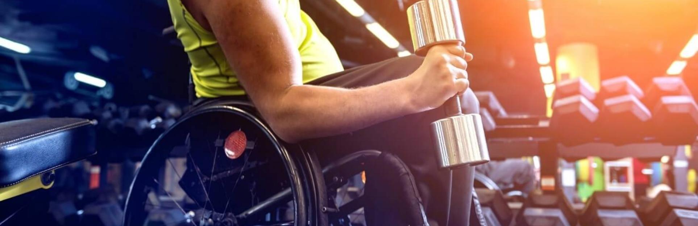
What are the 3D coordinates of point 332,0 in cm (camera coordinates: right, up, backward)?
(-14, 97, -397)

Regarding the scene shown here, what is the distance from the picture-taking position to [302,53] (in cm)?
111

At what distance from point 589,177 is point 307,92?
23.0ft

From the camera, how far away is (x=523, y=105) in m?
8.66

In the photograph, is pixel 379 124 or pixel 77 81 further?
pixel 77 81

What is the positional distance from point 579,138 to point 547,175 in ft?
1.17

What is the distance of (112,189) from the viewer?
275 cm

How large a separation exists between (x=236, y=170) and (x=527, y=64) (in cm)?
816

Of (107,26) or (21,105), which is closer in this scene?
(21,105)

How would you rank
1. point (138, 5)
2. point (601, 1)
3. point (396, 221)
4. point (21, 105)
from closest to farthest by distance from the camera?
point (396, 221)
point (21, 105)
point (138, 5)
point (601, 1)

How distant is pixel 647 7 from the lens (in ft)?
19.1

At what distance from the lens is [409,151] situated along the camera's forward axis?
0.87m

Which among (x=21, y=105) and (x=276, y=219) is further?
(x=21, y=105)

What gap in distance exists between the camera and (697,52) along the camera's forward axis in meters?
5.43

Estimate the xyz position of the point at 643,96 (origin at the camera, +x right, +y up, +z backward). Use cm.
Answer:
(123, 7, -192)

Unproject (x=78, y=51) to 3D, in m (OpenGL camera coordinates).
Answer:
(-2.02, 0.46, -3.44)

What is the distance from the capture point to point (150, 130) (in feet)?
8.91

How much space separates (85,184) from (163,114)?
106 centimetres

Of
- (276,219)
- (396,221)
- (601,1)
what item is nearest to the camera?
(396,221)

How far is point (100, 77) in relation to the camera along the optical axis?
145 inches

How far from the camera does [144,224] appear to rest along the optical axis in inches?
46.6

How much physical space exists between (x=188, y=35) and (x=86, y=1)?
2.48 m

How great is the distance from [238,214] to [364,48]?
4.55 metres
